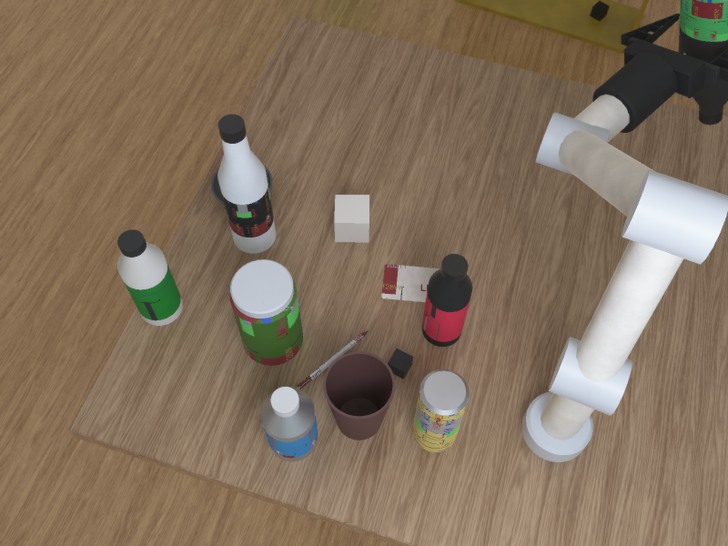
Q: I'd like the distance from the camera to the card at (406, 282).
A: 104 centimetres.
Q: Say the depth of the jar at (267, 311).
A: It's about 86 centimetres away.
Q: how far away is the bottle at (289, 423) from the camera in this shot
A: Estimated at 84 centimetres.
Q: Say the depth of the cup at (358, 393).
A: Around 95 centimetres.
Q: How far is point (583, 354) from me, looking through this camera?
A: About 76 centimetres.
Q: From where this photo was taken, how far away is point (219, 276)?
A: 105 centimetres or so.
Q: Distance of point (287, 391) from the lens?
A: Around 83 centimetres.
